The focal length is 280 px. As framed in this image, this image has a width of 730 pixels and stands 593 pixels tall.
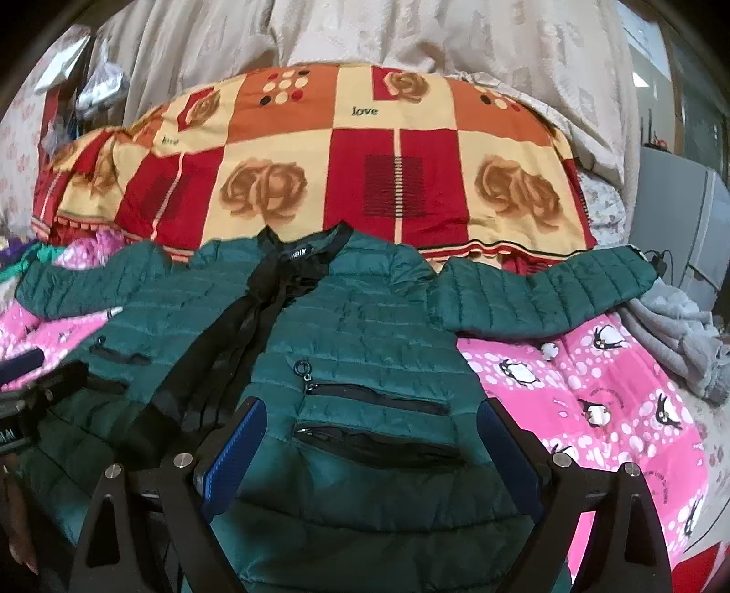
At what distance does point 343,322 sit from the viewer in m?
0.310

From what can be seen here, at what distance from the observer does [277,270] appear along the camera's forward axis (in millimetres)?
429

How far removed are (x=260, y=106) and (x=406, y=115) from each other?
1.135ft

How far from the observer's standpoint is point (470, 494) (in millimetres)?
141

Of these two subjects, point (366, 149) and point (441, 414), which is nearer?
point (441, 414)

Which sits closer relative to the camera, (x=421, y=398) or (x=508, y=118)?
(x=421, y=398)

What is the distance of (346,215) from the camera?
50.3 cm

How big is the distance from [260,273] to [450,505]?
401 millimetres

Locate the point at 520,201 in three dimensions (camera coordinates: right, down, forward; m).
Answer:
(0.306, -0.245, 0.468)

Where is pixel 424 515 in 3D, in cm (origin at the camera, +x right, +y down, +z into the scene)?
(3.3, 11.0, 13.2)

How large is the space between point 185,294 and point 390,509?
1.142 ft

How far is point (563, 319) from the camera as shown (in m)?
0.339

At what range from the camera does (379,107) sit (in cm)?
48.4

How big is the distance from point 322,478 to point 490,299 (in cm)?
33.2

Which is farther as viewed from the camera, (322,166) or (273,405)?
(322,166)

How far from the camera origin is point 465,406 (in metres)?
0.216

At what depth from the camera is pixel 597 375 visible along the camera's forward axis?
0.272 metres

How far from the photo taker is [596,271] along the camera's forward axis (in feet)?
1.126

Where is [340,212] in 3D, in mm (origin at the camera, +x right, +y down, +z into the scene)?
(-53, -210, 503)

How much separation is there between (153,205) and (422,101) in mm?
672

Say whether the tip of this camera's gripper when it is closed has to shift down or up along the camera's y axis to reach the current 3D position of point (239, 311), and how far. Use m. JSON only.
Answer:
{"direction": "up", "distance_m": 0.050}

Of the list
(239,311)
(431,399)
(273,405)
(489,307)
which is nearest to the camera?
(273,405)

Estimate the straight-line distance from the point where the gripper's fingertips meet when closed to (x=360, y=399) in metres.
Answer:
0.083

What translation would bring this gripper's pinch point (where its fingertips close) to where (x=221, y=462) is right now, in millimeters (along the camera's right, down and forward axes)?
(-43, 3, -63)

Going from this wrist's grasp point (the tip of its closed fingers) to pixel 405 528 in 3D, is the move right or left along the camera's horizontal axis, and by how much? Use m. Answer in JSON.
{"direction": "right", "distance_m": 0.020}

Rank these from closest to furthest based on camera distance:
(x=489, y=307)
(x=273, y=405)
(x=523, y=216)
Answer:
(x=273, y=405) → (x=489, y=307) → (x=523, y=216)

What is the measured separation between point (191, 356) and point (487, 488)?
0.249 m
